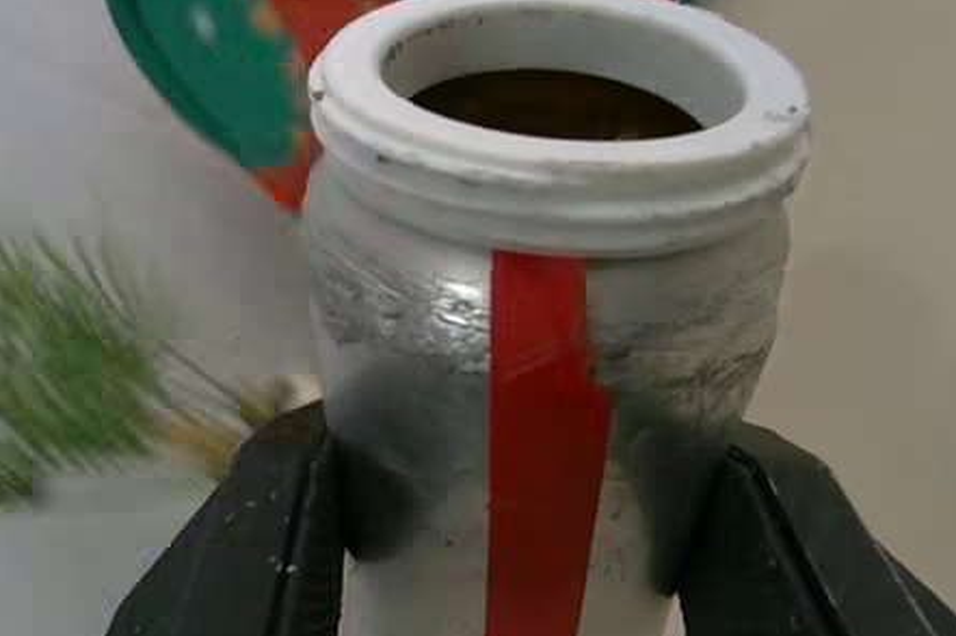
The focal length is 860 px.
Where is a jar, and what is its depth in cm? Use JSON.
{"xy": [546, 308], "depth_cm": 6.3}
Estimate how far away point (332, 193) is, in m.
0.071
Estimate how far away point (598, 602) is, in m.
0.082
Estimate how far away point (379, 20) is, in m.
0.077
